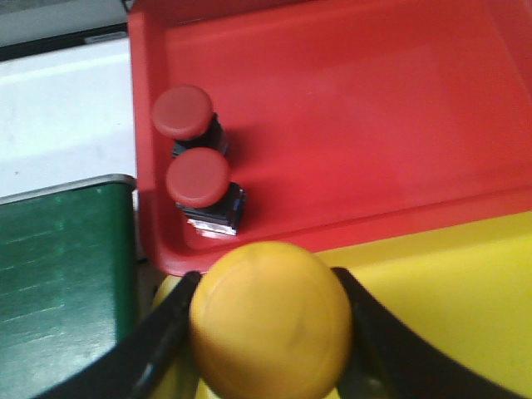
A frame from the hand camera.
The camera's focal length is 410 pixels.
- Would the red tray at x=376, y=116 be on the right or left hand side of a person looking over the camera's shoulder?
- Right.
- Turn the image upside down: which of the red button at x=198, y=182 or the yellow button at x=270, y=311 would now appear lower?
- The red button.
